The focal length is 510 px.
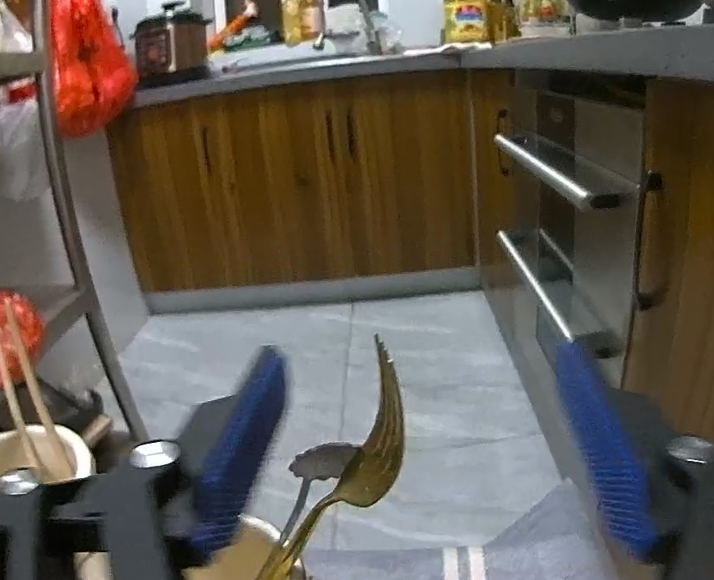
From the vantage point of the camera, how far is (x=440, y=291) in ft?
5.538

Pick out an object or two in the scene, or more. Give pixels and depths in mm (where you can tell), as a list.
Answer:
- spoon [326, 459]: 172 mm
- gold fork [380, 437]

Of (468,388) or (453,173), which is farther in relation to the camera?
(453,173)

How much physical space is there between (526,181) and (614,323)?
0.446 m

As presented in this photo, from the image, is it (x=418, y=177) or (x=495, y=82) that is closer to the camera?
(x=495, y=82)

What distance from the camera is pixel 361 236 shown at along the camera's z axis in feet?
5.282

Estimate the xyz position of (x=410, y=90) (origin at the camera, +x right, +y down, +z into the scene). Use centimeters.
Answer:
(15.0, -58.6, 141.0)

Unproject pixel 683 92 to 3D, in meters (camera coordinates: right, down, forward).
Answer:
(0.278, -0.165, 0.344)

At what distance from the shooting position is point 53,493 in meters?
0.076

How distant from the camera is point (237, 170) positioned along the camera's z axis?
1.533 meters

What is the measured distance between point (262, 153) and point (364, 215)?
375mm

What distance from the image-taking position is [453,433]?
108.6 cm

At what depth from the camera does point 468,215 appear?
156.9cm

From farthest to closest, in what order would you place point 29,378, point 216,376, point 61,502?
point 216,376 → point 29,378 → point 61,502

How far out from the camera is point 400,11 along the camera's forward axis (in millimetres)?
1782

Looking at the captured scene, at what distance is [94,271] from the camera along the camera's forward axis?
1.467 m

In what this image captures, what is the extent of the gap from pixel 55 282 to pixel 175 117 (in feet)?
2.083

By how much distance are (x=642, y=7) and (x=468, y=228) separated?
92.8 centimetres
